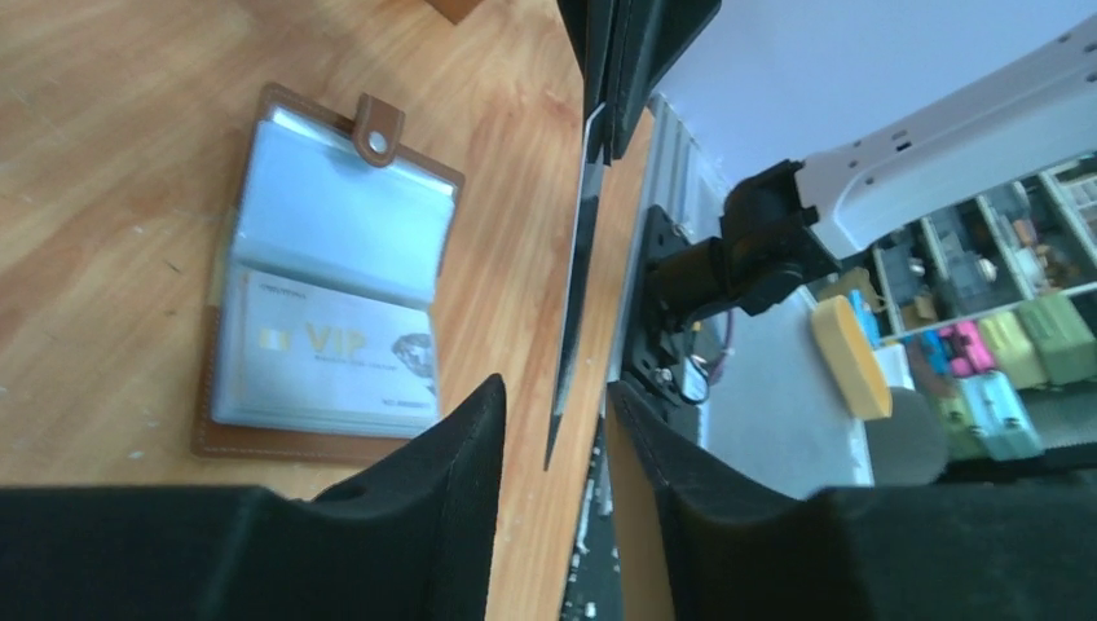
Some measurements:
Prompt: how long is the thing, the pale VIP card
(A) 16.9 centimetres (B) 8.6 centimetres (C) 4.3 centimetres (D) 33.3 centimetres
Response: (B) 8.6 centimetres

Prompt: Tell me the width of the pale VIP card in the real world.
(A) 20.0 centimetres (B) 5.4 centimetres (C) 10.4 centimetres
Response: (B) 5.4 centimetres

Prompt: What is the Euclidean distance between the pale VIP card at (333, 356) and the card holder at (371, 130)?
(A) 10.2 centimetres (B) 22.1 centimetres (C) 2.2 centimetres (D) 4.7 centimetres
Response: (A) 10.2 centimetres

